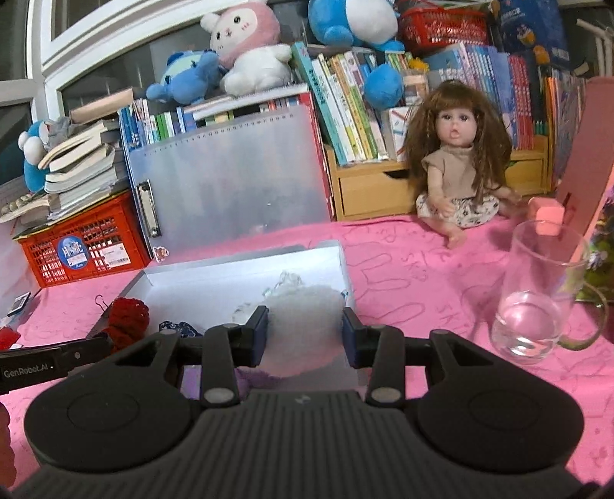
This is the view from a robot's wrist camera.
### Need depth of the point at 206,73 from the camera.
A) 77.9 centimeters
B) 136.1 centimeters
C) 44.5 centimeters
C

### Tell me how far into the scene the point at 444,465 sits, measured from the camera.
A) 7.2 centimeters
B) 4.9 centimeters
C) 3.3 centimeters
C

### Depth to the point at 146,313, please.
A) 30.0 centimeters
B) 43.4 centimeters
A

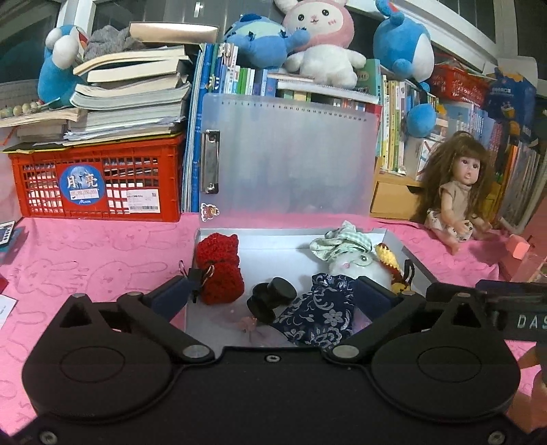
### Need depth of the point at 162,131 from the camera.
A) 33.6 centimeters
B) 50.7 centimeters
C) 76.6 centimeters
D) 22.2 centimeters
A

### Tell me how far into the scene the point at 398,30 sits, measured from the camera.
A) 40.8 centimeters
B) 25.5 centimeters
A

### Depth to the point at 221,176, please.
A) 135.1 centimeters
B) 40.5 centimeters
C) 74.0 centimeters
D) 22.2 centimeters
B

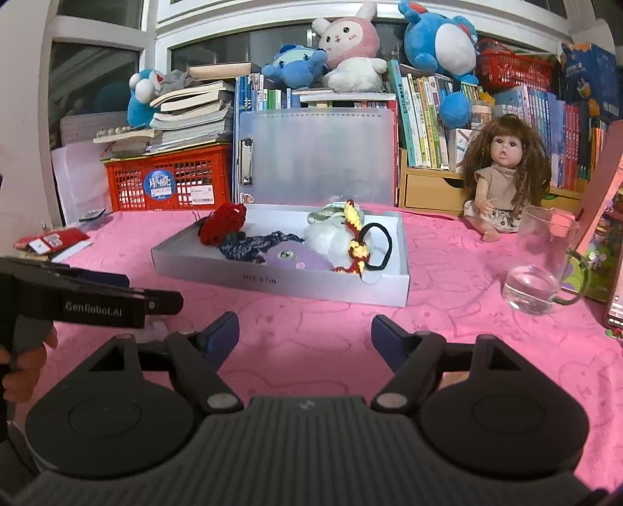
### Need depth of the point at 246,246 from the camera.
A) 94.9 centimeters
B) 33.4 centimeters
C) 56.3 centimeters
B

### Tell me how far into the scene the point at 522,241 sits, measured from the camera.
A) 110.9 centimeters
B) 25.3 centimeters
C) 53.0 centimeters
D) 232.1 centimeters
B

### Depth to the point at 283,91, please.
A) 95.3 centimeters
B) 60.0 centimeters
B

